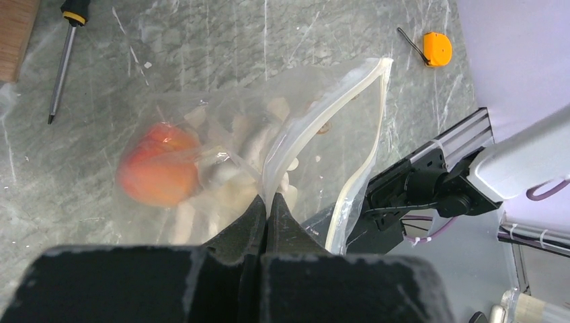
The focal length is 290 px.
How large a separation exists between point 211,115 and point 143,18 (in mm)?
122

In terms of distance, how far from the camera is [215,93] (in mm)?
344

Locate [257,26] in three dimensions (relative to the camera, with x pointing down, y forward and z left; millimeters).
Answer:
(-173, 367, 34)

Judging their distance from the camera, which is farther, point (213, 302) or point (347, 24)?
point (347, 24)

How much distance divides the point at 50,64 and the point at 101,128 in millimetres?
70

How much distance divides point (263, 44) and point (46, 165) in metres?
0.271

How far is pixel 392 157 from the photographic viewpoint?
0.494 meters

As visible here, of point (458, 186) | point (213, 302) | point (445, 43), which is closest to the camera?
point (213, 302)

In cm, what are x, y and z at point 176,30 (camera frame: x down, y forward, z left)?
(-14.8, 32.1, 12.0)

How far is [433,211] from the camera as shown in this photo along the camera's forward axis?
0.548 meters

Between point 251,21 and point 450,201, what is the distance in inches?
14.21

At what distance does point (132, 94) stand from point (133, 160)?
0.227 feet

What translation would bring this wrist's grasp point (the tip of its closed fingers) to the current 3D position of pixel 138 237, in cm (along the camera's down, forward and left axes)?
(6.2, 16.0, 15.0)

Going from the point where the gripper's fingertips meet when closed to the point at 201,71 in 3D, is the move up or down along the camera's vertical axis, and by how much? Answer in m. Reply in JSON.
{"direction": "up", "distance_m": 0.124}

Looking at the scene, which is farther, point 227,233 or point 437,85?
point 437,85

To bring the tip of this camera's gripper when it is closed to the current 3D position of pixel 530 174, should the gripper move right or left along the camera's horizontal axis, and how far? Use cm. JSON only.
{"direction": "right", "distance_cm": 27.6}

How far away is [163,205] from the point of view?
31.5 centimetres

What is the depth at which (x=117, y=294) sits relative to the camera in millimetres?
31

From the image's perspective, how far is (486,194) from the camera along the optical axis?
36.9 centimetres

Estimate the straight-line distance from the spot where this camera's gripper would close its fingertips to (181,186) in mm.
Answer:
192

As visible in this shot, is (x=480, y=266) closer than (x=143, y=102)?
No

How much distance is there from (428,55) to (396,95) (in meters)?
0.104

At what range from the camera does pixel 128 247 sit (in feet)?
0.112

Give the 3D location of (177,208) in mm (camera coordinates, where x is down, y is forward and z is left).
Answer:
(50, 317, 117)

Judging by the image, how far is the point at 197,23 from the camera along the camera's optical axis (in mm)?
332

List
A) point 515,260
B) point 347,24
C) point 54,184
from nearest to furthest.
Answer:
point 54,184 < point 347,24 < point 515,260

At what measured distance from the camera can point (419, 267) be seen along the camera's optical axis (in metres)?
0.033
